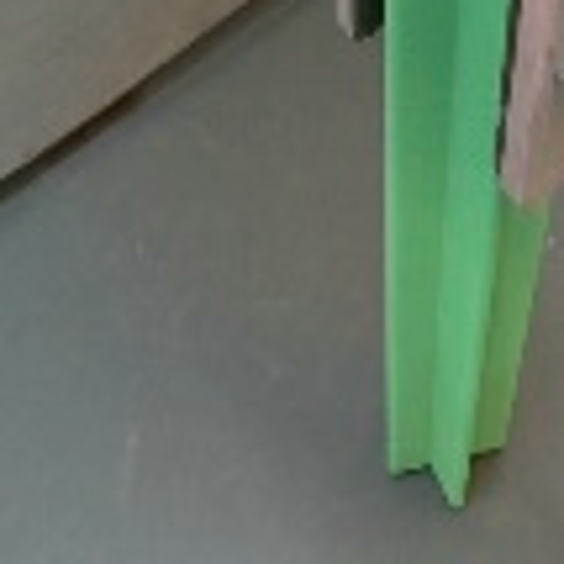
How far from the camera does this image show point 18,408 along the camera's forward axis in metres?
0.263

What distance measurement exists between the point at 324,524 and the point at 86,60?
15.0 centimetres

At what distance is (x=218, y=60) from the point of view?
0.320 metres

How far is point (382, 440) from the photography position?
24.3 centimetres

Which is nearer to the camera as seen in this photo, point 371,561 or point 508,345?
point 508,345

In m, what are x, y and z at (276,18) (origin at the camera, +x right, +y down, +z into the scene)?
(-0.001, -0.078, 0.328)

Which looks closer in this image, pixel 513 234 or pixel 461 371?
pixel 513 234

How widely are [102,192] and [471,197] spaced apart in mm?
164

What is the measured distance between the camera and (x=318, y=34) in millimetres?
322

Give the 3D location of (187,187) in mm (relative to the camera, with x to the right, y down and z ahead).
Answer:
(-32, -25, 294)

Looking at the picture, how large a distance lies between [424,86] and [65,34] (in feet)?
0.578

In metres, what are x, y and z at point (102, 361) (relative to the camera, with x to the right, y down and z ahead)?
(-0.054, 0.018, 0.267)

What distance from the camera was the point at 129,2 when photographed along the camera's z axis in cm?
30.3

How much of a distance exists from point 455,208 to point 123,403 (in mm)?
126

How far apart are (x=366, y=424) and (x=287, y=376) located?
0.027 meters

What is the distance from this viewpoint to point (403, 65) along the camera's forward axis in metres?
0.155

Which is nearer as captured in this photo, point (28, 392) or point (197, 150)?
point (28, 392)

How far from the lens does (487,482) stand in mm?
234

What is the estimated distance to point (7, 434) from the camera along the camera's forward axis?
260mm

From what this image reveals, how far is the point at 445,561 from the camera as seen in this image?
22.5 cm

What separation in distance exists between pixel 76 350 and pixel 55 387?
0.011 metres

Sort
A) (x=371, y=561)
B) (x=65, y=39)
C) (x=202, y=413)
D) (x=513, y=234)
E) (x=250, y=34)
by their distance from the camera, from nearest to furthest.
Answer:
(x=513, y=234) < (x=371, y=561) < (x=202, y=413) < (x=65, y=39) < (x=250, y=34)

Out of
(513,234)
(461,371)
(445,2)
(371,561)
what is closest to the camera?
(445,2)
